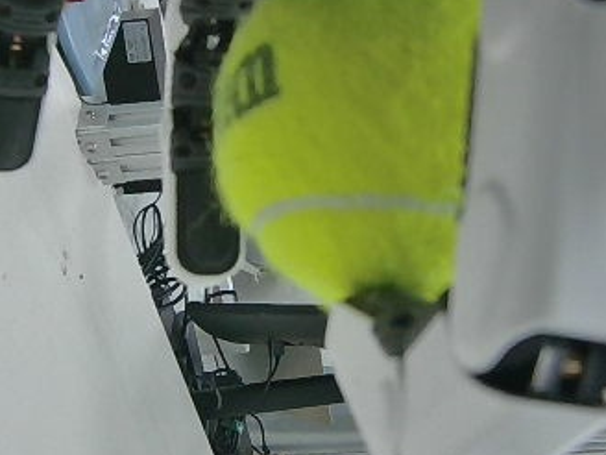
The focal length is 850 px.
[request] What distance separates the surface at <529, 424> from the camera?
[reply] approximately 87 mm
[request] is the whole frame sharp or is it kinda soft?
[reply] Somewhat soft and blurry
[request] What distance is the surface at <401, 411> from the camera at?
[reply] approximately 104 mm
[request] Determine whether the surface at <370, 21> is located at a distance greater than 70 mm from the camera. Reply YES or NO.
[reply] YES
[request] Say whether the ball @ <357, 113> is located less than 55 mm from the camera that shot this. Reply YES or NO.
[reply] NO
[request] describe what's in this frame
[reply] A yellow-green tennis ball is up close among the gripper's black and white parts, with white surfaces, black cables and some equipment in the background.
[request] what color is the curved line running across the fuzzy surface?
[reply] It's a pale whitish-grey line.
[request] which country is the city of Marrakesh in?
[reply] Morocco
